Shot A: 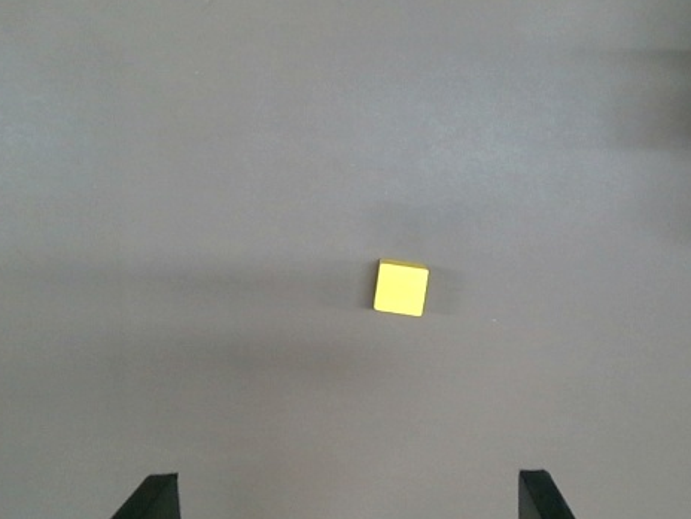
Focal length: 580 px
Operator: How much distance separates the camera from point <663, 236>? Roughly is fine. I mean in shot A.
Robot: About 60 centimetres.
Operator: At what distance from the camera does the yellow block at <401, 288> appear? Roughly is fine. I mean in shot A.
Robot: About 59 centimetres.
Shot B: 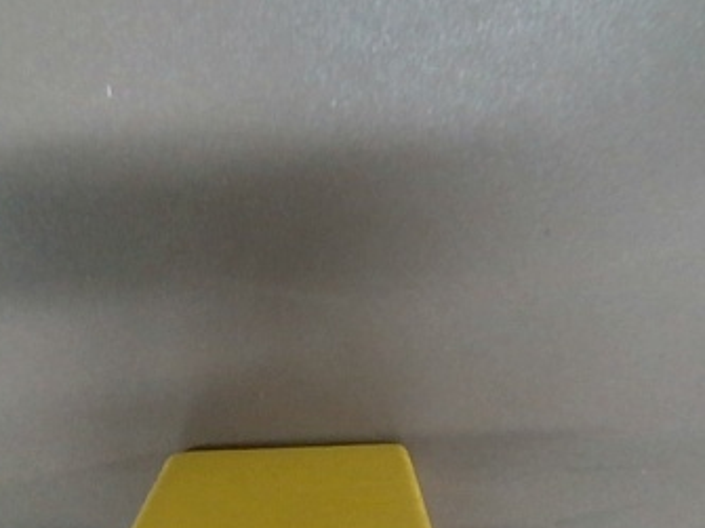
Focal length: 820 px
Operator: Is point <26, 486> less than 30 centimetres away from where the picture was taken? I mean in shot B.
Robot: Yes.
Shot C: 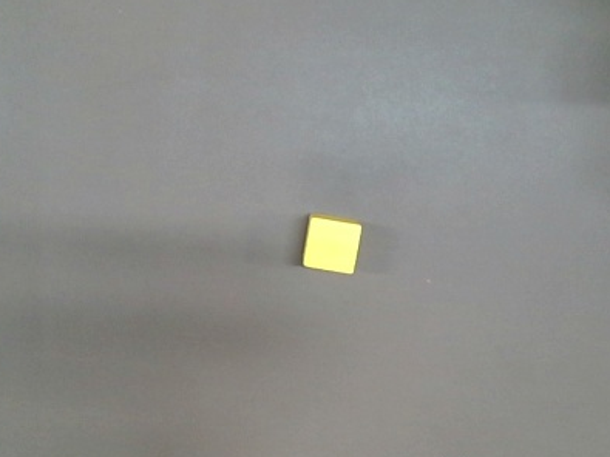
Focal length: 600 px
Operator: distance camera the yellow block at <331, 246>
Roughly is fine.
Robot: About 58 centimetres.
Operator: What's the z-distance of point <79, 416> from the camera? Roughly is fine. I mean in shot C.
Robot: About 65 centimetres.
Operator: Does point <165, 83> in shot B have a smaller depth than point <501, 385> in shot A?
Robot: Yes.
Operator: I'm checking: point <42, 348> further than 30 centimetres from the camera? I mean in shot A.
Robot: Yes.
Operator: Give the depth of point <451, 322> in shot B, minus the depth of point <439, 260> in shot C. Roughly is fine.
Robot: -46 centimetres.
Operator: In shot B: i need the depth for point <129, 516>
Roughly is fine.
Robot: About 17 centimetres.
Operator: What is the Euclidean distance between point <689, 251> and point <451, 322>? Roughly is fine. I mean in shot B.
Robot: About 5 centimetres.
